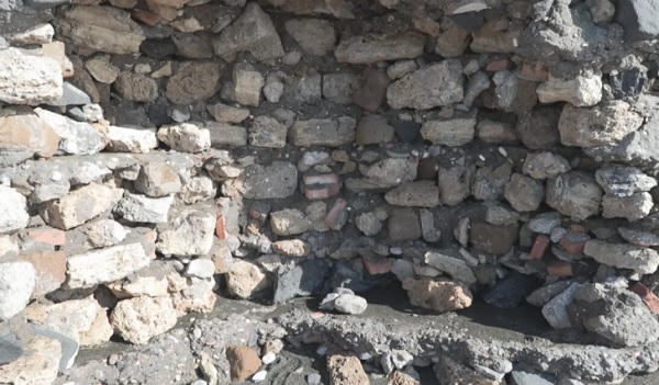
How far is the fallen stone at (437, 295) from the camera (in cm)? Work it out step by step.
Endpoints: (402, 287), (472, 293)
True size ≈ 31.4 cm
Size in pixels = √((472 - 402)² + (293 - 287)²) = 70 px
Focal length ≈ 630 px
Distance = focal length · true size / size in pixels = 630 · 31.4 / 70 = 282.6 cm
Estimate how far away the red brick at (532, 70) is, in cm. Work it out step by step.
Endpoints: (516, 71), (548, 71)
True size ≈ 12.9 cm
Size in pixels = 548 - 516 = 32 px
Distance = focal length · true size / size in pixels = 630 · 12.9 / 32 = 254.0 cm
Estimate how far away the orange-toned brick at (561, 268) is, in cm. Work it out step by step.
Endpoints: (546, 268), (572, 268)
True size ≈ 11.2 cm
Size in pixels = 572 - 546 = 26 px
Distance = focal length · true size / size in pixels = 630 · 11.2 / 26 = 271.4 cm
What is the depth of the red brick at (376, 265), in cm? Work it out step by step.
Endpoints: (363, 264), (391, 264)
True size ≈ 13.5 cm
Size in pixels = 391 - 363 = 28 px
Distance = focal length · true size / size in pixels = 630 · 13.5 / 28 = 303.8 cm
